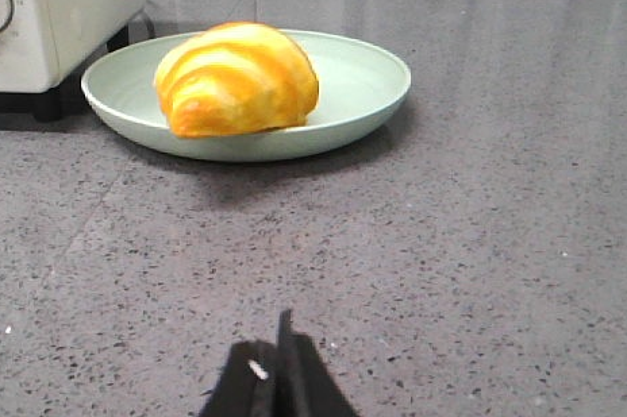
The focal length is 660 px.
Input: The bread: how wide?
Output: 77 millimetres
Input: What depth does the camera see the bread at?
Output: 299 millimetres
